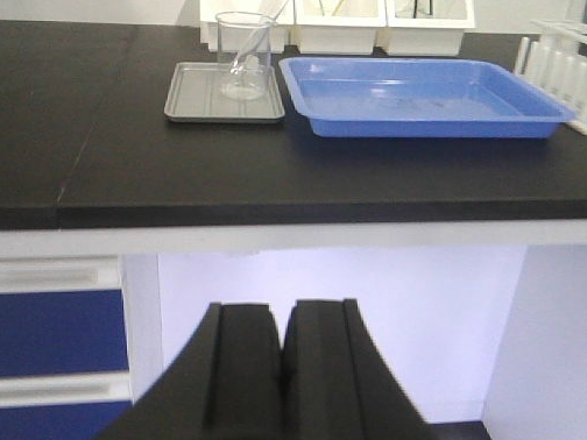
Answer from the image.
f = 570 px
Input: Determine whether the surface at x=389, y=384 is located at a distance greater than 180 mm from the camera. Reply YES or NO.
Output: NO
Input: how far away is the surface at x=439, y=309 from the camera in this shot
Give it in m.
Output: 1.102 m
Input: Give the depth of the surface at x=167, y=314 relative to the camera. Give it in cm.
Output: 101.7 cm
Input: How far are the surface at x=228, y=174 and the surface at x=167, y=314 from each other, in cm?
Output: 53.0 cm
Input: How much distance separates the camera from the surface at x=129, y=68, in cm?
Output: 85.2 cm
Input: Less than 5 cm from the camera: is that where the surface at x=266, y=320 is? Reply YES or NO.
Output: NO
